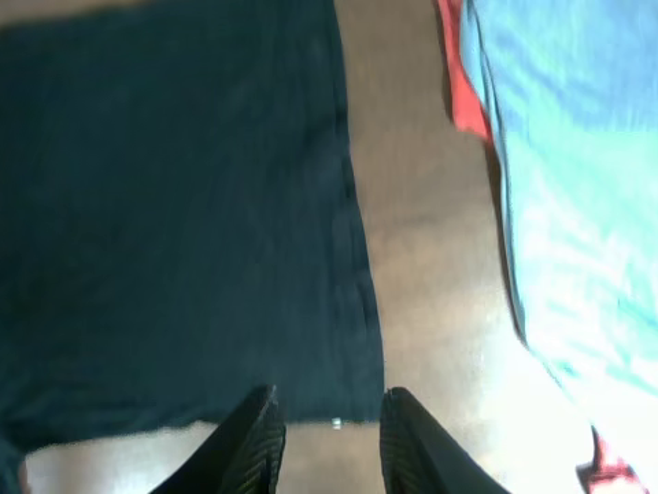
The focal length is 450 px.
Q1. Horizontally in the photo, is the path from the light grey-blue garment at (623, 83) to the red garment at (470, 118) to the right or to the left?
A1. Left

Q2. Is the red garment at (470, 118) sitting left or right of the black fabric at (132, 279) in the photo?
A2. Right

Q3. Which is it in the photo: is the light grey-blue garment at (623, 83) up or down from the black fabric at (132, 279)?
A3. Up

Q4. The black fabric at (132, 279) stays where it is. Does the red garment at (470, 118) need to move up or down in the image to get there?
A4. Down

Q5. If the gripper travels 0.6 m the way it's pointing, do its fingertips stop short of the point level with the light grey-blue garment at (623, 83)?
A5. No

